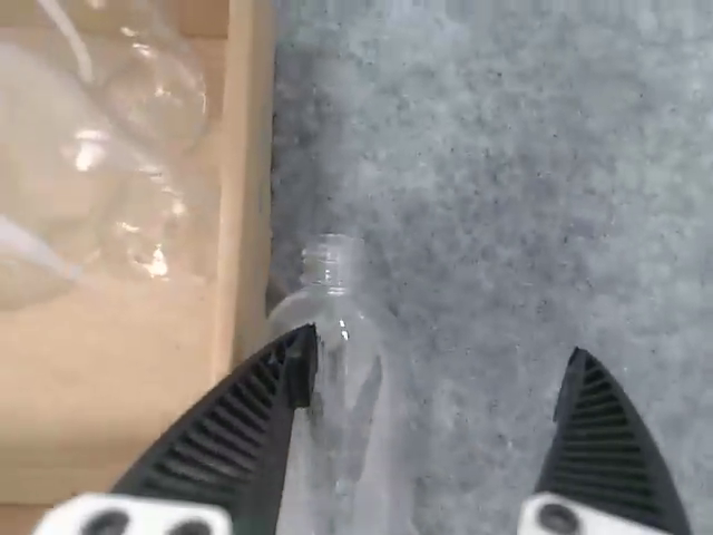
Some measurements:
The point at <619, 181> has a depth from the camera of 181 millimetres.
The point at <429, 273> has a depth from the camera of 177 millimetres.
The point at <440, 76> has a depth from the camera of 186 millimetres.
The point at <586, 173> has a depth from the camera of 182 millimetres.
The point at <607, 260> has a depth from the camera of 176 millimetres.
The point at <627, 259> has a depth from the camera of 175 millimetres.
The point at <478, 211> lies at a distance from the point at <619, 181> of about 52 millimetres.
